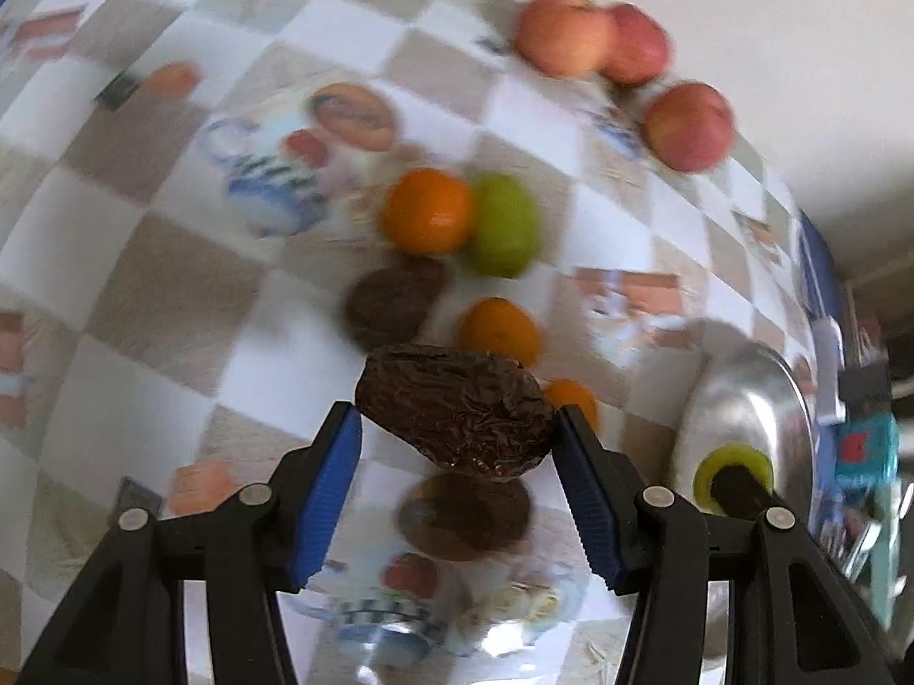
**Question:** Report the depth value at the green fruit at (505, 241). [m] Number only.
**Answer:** 0.189

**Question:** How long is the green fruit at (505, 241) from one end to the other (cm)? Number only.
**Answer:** 4.7

